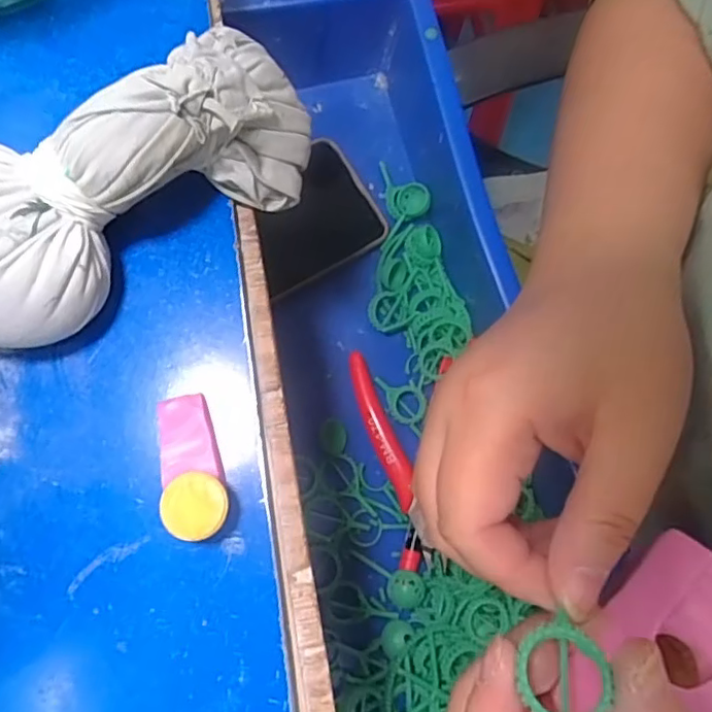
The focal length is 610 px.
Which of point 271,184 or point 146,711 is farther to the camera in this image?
point 271,184

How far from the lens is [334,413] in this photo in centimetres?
34.9

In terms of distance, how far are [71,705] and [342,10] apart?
343 millimetres

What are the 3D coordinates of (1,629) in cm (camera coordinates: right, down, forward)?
(-11.1, 8.5, 18.8)

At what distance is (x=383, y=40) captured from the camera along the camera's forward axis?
1.197 feet

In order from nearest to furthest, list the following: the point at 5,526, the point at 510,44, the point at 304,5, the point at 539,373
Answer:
the point at 539,373
the point at 5,526
the point at 304,5
the point at 510,44

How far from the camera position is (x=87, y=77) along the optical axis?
22.9cm

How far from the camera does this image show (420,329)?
36.2 centimetres

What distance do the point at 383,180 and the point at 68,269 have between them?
243 mm

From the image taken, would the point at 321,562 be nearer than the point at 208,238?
No

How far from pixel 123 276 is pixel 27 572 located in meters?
0.102

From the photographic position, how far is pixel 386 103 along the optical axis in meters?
0.396

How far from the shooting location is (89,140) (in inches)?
6.92

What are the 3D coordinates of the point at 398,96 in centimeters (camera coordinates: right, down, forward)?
(2.7, -17.0, 39.3)

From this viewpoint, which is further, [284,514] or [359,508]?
[359,508]

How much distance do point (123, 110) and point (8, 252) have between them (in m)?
0.054

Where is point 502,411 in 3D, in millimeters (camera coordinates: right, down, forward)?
(39, 15, 167)

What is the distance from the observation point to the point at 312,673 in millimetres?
193

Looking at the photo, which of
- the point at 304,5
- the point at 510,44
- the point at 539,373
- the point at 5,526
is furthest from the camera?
the point at 510,44

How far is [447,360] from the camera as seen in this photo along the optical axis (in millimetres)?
362

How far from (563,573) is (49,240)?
17.7 cm

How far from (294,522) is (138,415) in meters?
0.064

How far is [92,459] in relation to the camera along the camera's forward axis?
7.84 inches
